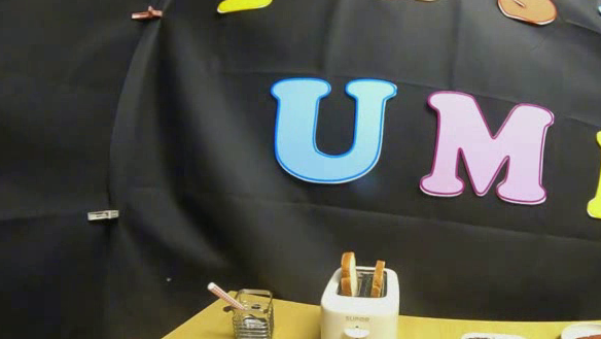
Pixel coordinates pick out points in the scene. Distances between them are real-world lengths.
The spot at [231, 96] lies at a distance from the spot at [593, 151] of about 1.008 meters.
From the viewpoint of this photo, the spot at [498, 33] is 0.766 meters away.
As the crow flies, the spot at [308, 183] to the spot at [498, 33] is 0.711 meters.
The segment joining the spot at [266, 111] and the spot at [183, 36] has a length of 0.444 meters.
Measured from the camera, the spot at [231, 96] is 0.885 meters away.
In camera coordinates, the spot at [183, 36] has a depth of 0.944 meters.
